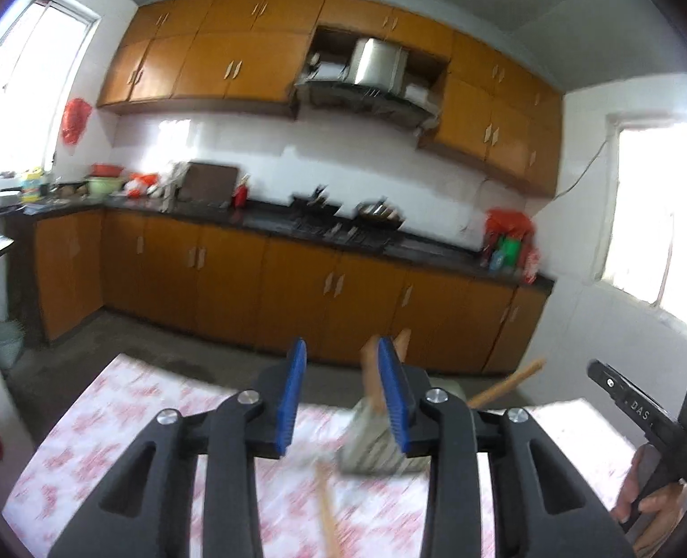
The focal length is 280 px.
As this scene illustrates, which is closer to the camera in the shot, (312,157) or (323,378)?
(323,378)

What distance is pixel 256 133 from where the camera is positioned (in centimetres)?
167.5

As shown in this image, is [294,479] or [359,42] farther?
[359,42]

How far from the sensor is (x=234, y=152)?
5.567 ft

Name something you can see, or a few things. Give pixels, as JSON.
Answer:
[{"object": "chopstick", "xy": [370, 377]}, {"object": "flowered tablecloth", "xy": [120, 416]}]

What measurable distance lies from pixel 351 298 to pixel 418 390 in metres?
1.380

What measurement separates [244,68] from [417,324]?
73.32 inches

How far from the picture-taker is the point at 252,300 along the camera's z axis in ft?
4.654

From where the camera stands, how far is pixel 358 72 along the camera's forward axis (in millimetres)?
1335

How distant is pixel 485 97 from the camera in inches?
53.91

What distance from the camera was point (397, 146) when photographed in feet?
5.857

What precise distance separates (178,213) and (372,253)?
1.061 metres

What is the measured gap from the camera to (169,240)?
1277 millimetres

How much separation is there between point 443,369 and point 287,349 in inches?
39.85

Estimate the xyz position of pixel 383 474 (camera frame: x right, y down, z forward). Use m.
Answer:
(0.056, 0.270, 0.309)

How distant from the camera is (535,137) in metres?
1.463

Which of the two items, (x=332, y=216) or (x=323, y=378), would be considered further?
(x=332, y=216)

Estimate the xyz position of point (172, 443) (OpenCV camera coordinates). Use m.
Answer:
(-0.048, 0.047, 0.057)
